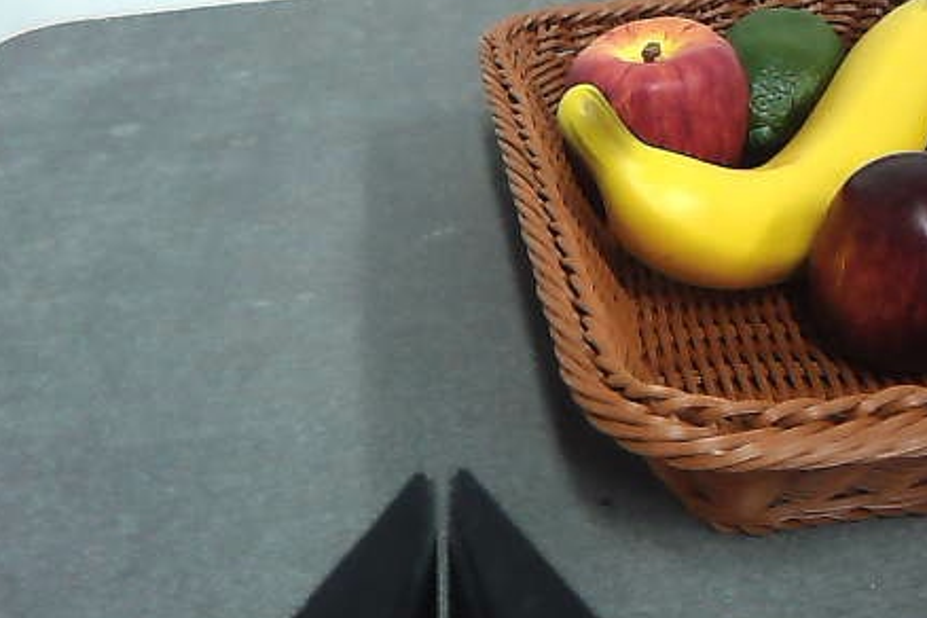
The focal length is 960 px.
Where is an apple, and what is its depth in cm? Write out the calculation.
Pixel: (674, 79)
Opposite edges: (577, 55), (748, 104)
Span in the image = sqrt((748 - 577)**2 + (104 - 55)**2) = 178 px
Real span ~ 6.4 cm
Distance from the camera = focal length * real span / span in the image = 960 * 6.4 / 178 = 34.5 cm
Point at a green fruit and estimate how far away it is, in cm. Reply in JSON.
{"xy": [788, 47], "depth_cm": 38.2}
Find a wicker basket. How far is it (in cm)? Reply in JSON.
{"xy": [769, 432], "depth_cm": 20.5}
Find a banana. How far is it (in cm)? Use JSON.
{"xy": [720, 227], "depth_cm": 29.8}
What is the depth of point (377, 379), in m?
0.327
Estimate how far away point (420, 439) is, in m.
0.300
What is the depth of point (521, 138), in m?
0.333
